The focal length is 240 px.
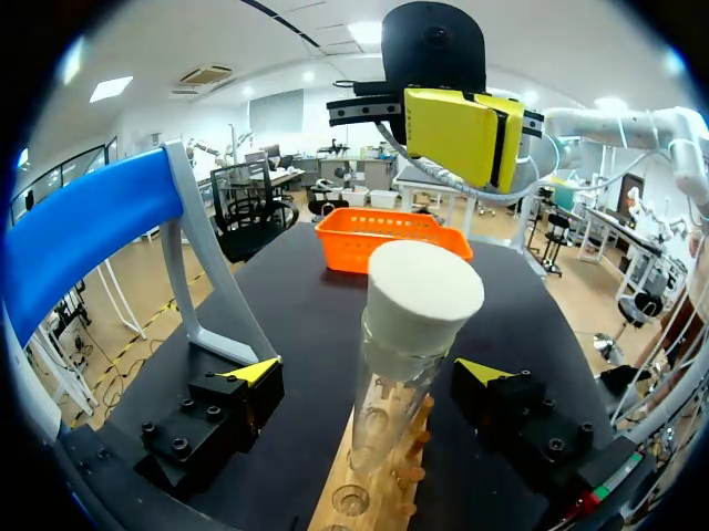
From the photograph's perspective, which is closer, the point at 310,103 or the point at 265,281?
the point at 265,281

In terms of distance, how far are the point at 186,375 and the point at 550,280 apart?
2.732 metres

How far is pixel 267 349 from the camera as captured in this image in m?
0.247

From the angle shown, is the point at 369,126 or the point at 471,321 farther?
the point at 369,126

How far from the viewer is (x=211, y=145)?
6.216ft

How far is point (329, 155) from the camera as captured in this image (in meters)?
4.025

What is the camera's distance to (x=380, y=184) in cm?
357.1

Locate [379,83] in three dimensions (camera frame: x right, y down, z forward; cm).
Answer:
(0.9, -11.5, 10.5)

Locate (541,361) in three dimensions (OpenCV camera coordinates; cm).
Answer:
(26.5, 12.8, 26.3)

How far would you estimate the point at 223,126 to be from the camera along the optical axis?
395.8cm

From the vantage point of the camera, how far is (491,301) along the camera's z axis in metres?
0.389

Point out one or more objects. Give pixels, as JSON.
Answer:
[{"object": "clear glass test tube", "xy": [402, 382]}, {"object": "white round stopper", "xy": [424, 292]}]

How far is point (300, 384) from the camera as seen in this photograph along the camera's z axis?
0.250 meters

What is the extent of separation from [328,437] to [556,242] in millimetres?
2757

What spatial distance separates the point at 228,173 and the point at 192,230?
1.529m

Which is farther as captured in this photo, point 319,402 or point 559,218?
point 559,218

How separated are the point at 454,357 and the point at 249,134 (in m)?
3.547

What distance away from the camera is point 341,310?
0.368 metres
